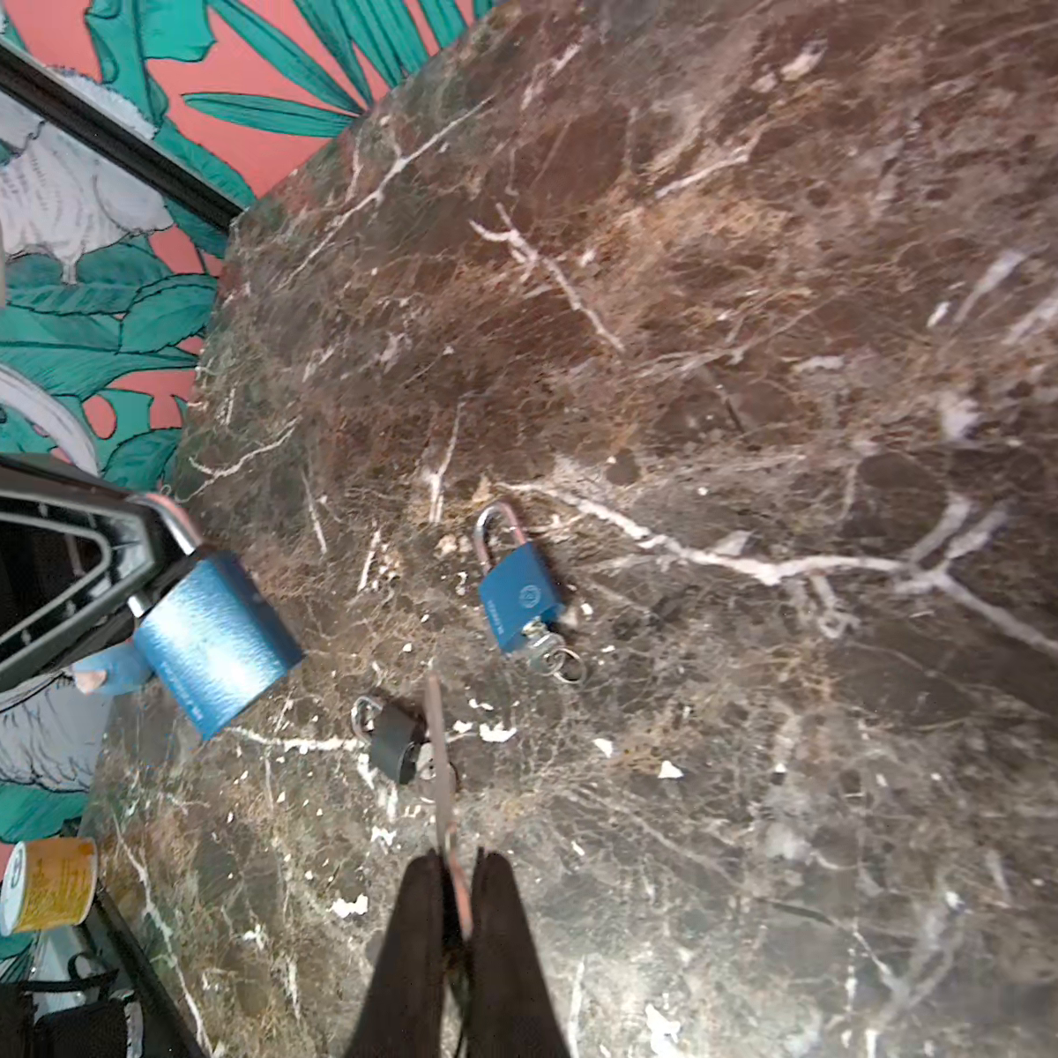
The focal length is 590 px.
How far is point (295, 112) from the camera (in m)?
0.607
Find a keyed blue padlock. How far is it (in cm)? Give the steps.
Pixel: (518, 589)
Endpoints: (484, 510), (552, 674)
Apparent span = √((552 − 484)² + (674 − 510)²) = 178 px
Physical span ≈ 9.1 cm
Distance = focal length × physical span / apparent span = 590 × 9.1 / 178 = 30.2 cm
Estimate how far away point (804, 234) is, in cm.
23.2
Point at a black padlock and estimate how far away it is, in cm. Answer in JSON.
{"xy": [395, 733], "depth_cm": 31.6}
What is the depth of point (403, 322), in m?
0.419
